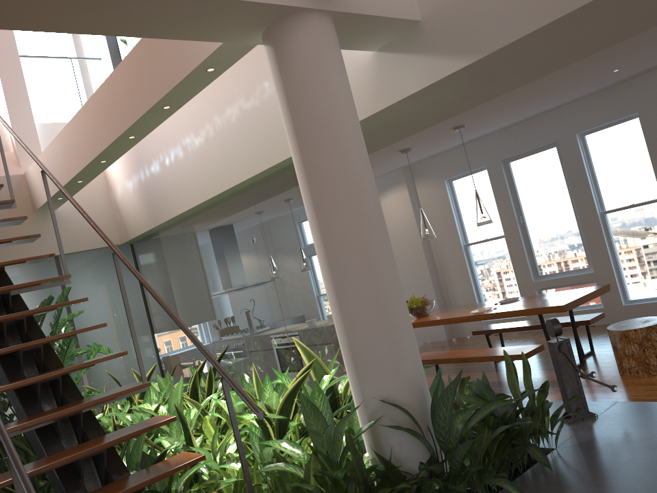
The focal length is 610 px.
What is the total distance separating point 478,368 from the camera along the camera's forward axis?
685 cm

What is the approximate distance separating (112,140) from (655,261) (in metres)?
6.02

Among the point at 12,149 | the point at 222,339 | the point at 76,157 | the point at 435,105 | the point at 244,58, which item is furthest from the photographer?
the point at 12,149

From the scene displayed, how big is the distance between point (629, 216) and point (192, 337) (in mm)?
6174

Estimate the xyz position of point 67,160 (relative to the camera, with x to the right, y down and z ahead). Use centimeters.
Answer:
(-210, -69, 485)

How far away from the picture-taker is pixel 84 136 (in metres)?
4.50

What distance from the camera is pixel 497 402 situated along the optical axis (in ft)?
8.38

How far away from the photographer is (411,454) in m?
2.48

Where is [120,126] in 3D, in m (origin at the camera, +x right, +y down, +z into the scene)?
(-1.38, -0.80, 4.01)

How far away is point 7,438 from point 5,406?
227cm

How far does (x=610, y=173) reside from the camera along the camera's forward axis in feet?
23.8

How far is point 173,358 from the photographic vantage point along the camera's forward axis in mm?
6093

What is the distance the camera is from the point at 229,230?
491 centimetres

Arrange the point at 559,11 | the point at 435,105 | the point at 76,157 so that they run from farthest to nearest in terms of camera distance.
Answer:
the point at 76,157, the point at 435,105, the point at 559,11

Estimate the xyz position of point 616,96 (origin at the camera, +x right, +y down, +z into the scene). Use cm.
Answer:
(328, -171, 693)

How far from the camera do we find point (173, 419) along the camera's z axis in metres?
2.79

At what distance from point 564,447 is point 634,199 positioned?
4.99 meters

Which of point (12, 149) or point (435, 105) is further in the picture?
point (12, 149)

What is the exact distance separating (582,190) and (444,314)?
2431 mm

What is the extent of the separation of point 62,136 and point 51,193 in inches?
25.7

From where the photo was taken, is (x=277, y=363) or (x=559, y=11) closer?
(x=559, y=11)

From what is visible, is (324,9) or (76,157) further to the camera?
(76,157)

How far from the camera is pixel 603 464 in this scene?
2698 millimetres
